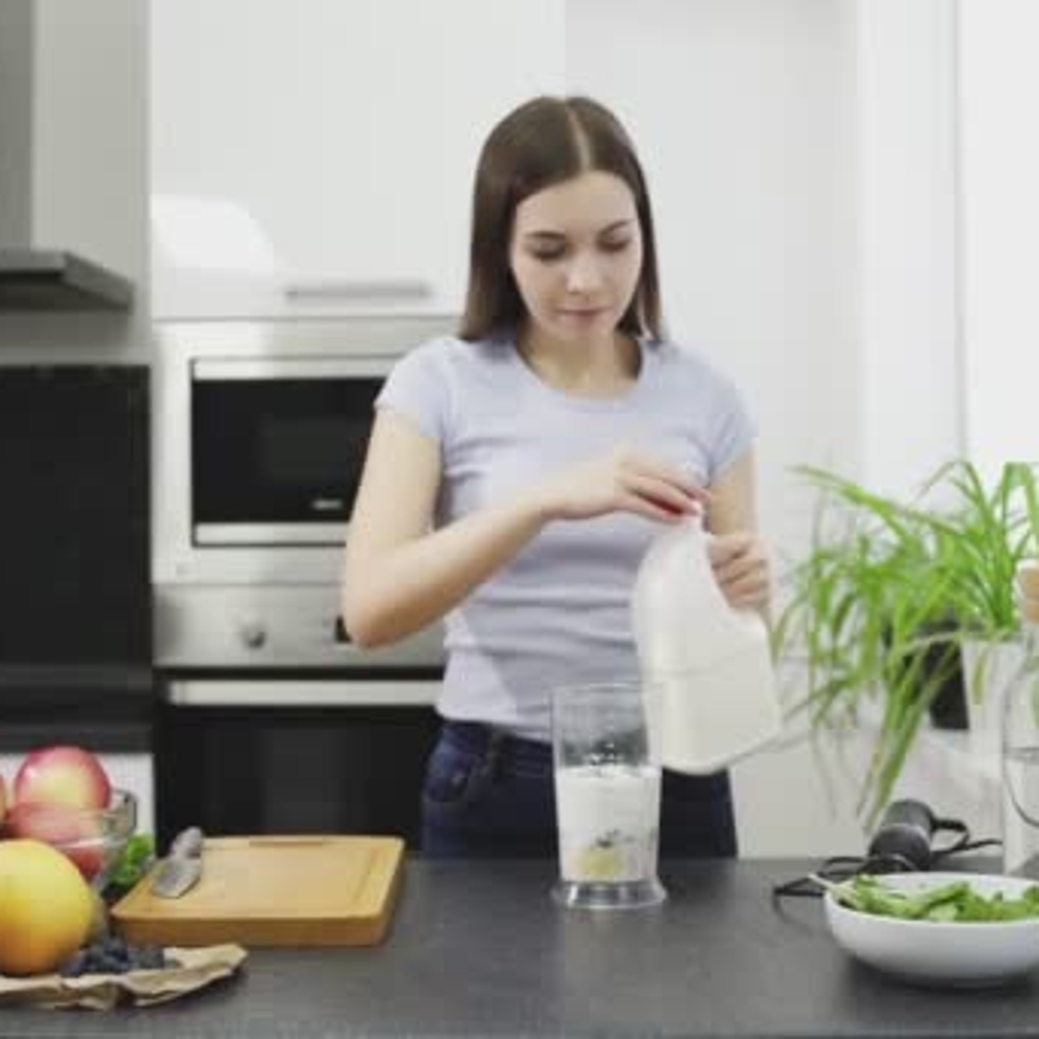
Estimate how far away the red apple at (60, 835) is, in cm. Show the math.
Opposite edges: (7, 811), (106, 862)
True size parallel to the image plane ≈ 8.2 cm
Size in the image = √((106 - 7)² + (862 - 811)²) = 111 px
Focal length ≈ 1760 px
Distance from the camera = focal length · true size / size in the image = 1760 · 8.2 / 111 = 130.0 cm
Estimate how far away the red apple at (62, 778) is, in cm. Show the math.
Opposite edges: (13, 778), (112, 788)
True size parallel to the image plane ≈ 7.4 cm
Size in the image = √((112 - 13)² + (788 - 778)²) = 100 px
Distance from the camera = focal length · true size / size in the image = 1760 · 7.4 / 100 = 130.2 cm
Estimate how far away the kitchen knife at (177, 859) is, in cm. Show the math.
Opposite edges: (202, 830), (155, 895)
True size parallel to the image plane ≈ 6.3 cm
Size in the image = √((202 - 155)² + (895 - 830)²) = 80 px
Distance from the camera = focal length · true size / size in the image = 1760 · 6.3 / 80 = 138.6 cm
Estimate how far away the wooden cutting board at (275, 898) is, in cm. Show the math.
Opposite edges: (112, 907), (396, 905)
True size parallel to the image plane ≈ 20.9 cm
Size in the image = √((396 - 112)² + (907 - 905)²) = 284 px
Distance from the camera = focal length · true size / size in the image = 1760 · 20.9 / 284 = 129.5 cm
